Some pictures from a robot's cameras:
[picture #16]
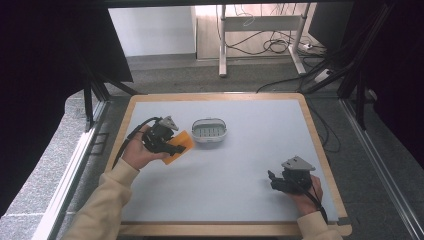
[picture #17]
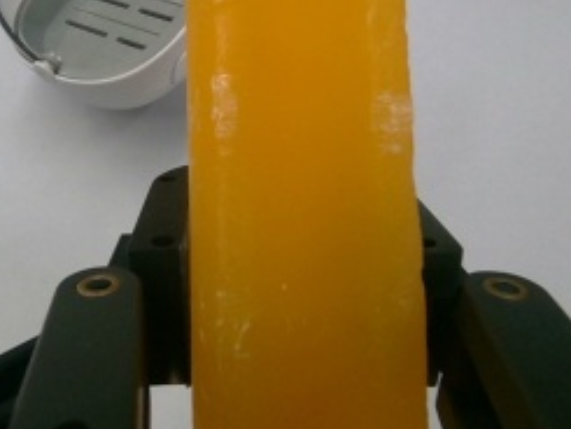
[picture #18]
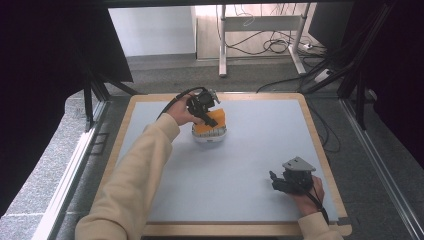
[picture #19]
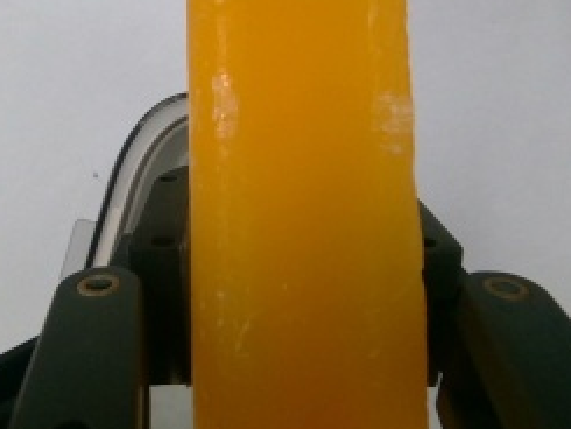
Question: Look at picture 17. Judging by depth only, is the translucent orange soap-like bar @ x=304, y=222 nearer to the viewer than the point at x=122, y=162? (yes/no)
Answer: Yes

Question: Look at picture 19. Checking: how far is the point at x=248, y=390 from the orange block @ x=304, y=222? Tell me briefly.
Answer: Estimated: 2.5 centimetres.

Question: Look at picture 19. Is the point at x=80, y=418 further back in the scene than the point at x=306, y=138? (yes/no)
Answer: No

